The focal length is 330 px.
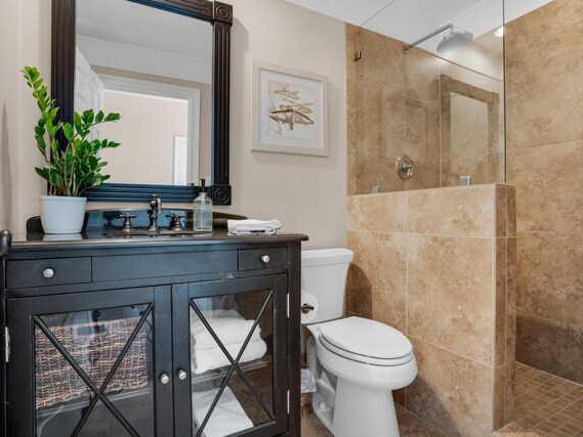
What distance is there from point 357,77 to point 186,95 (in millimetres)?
1103

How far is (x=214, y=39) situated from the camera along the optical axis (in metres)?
1.70

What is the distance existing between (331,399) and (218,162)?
132 cm

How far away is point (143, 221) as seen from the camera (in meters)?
1.52

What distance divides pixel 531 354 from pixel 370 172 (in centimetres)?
161

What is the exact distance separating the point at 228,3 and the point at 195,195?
3.41ft

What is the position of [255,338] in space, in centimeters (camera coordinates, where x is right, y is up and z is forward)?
(-13, -43, 120)

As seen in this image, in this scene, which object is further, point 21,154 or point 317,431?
point 317,431

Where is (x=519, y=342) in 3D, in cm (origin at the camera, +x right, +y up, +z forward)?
(155, -84, 225)

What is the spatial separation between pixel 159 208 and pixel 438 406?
160 cm

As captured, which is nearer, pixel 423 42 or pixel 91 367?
pixel 91 367

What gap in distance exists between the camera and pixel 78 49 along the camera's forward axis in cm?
143

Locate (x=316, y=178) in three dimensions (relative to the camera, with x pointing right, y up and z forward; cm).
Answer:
(15, 24, 204)

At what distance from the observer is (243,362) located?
46.5 inches

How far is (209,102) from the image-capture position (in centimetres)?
169

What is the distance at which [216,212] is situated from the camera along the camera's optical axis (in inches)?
67.8

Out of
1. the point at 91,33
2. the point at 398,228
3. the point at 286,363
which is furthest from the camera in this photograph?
the point at 398,228

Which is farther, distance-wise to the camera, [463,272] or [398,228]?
[398,228]

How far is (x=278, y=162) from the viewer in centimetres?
191

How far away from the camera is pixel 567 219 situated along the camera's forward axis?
2.01 metres

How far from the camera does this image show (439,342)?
1.58m

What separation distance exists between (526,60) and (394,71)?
987mm

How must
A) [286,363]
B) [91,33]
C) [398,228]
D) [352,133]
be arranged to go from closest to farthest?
[286,363], [91,33], [398,228], [352,133]
